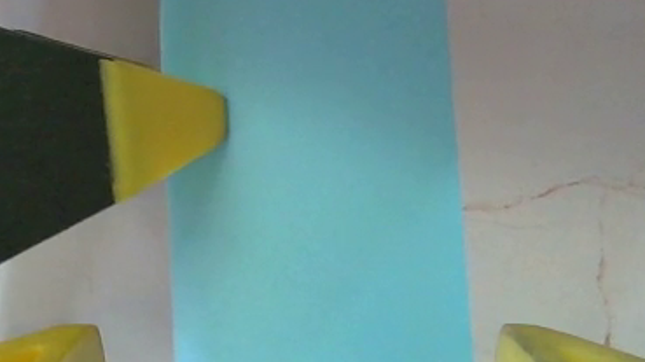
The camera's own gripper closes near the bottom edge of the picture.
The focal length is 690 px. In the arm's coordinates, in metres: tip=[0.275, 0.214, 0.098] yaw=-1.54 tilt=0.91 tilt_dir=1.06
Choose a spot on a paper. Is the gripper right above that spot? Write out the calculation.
Paper: at (312, 149)
Spot straight below the gripper: (587, 254)
Error right in the picture ≈ -0.069 m
Error up in the picture ≈ 0.019 m
Picture right, in the arm's axes = (cos(yaw), sin(yaw)) = (cos(-1.54), sin(-1.54)) = (0.031, -1.000)
Picture up, in the arm's axes = (-sin(yaw), cos(yaw)) = (1.000, 0.031)
Move = error right × picture right + error up × picture up = -0.069 × (0.031, -1.000) + 0.019 × (1.000, 0.031) = (0.017, 0.070) m
New position = tip + move = (0.275, 0.214) + (0.017, 0.070) = (0.292, 0.284) m
Length of the move = √(0.017² + 0.070²) = 0.072 m
Lined up (within 0.02 m)? 0.072 ≥ 0.02, so no
